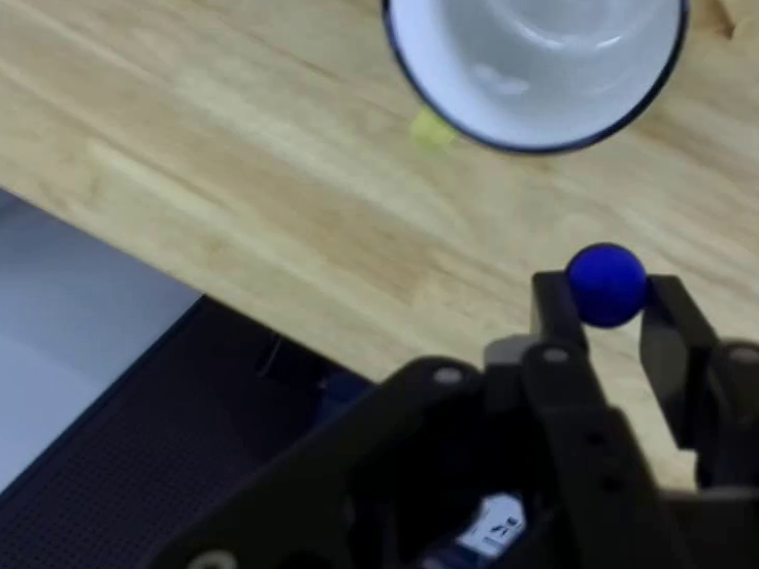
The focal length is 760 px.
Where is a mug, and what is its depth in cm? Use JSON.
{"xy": [538, 8], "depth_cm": 31.4}
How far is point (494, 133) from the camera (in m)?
0.260
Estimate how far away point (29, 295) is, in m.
1.167
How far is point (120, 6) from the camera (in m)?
0.384
